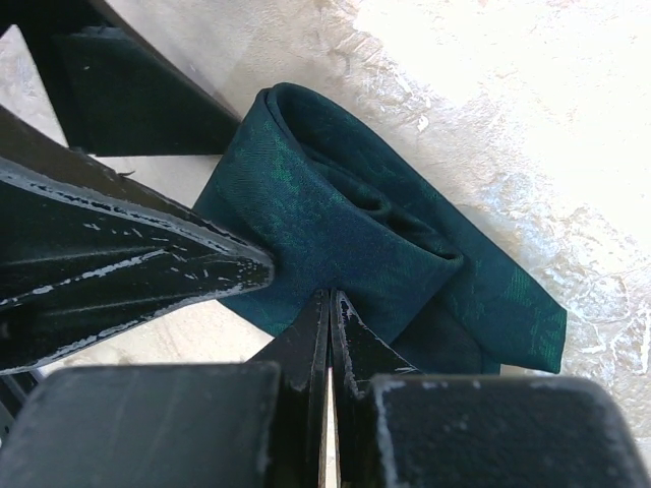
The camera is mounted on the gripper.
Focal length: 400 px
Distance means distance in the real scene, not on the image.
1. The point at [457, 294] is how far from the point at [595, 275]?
Straight line: 1.9 in.
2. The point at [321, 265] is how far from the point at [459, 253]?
Straight line: 2.0 in.
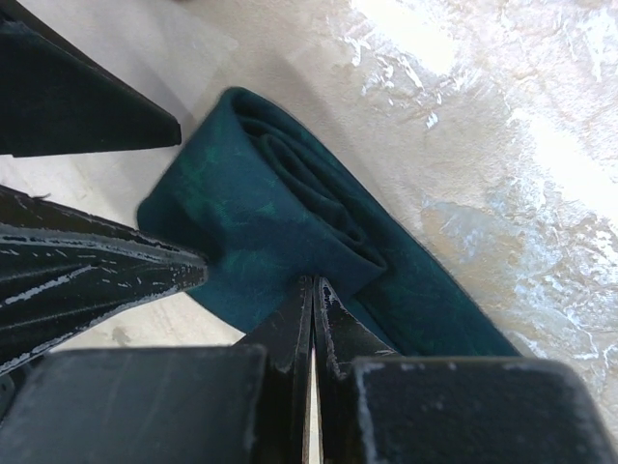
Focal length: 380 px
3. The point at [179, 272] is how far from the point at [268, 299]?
Straight line: 1.5 in.
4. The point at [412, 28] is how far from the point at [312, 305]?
Straight line: 4.4 in.
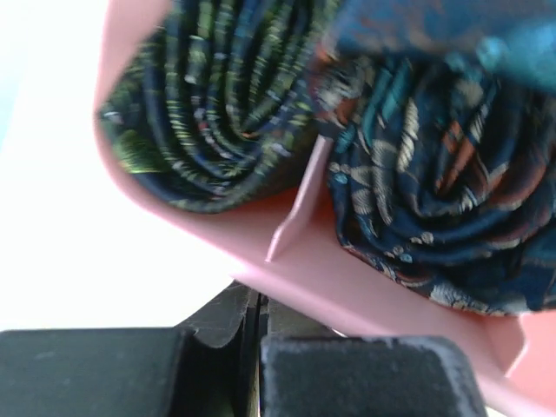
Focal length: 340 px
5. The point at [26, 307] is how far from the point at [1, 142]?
Straight line: 4.8 in.
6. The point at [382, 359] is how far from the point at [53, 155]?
Straight line: 9.6 in.
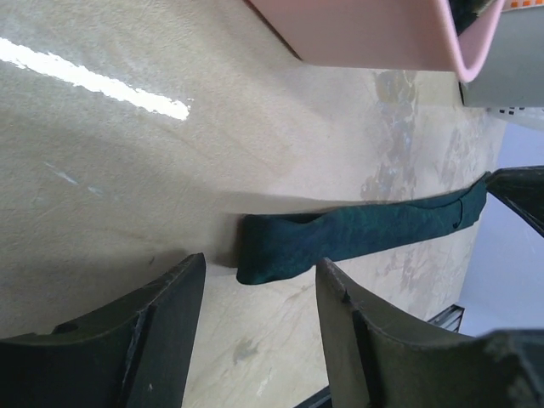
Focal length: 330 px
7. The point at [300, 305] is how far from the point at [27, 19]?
Straight line: 8.3 in.
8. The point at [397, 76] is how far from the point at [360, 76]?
Straight line: 2.4 in.
